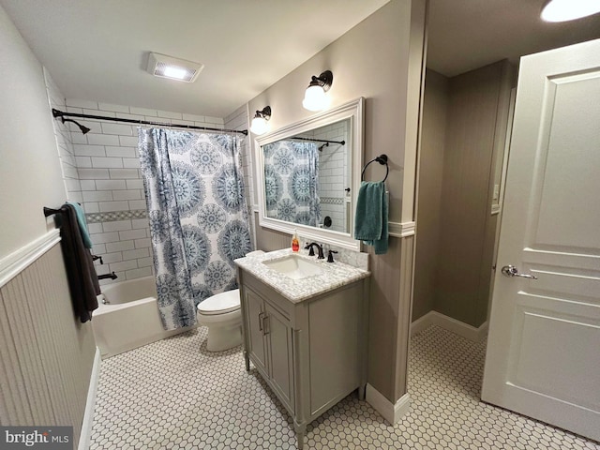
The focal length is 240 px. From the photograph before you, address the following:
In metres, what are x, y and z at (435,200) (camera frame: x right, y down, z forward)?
(1.21, -0.22, 2.15)

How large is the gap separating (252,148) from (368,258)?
177cm

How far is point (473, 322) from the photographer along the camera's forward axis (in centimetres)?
213

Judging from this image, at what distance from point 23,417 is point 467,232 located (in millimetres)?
2748

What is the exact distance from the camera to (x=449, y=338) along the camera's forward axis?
2.19 metres

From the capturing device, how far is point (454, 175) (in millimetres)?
2094

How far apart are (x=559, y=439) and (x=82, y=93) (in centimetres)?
428

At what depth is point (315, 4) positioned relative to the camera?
47.2 inches

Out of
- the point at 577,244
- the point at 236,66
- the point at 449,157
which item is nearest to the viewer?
the point at 577,244

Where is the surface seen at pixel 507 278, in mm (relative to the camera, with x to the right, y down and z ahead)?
(1185, 308, 1371)

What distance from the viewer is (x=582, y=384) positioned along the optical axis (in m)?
1.26

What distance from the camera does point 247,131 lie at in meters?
2.58

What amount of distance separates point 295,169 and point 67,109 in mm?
2320

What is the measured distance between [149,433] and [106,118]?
7.49ft

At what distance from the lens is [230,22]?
1.32m

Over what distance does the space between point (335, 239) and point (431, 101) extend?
1396mm

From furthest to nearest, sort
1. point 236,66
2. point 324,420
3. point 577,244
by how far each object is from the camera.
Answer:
point 236,66, point 324,420, point 577,244

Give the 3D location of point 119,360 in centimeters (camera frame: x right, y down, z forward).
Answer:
(-157, 118, 209)

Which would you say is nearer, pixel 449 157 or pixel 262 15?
pixel 262 15

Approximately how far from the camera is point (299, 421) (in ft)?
4.27

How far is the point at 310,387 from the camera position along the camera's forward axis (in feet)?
4.37

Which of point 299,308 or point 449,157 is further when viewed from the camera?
point 449,157

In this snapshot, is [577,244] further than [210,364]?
No
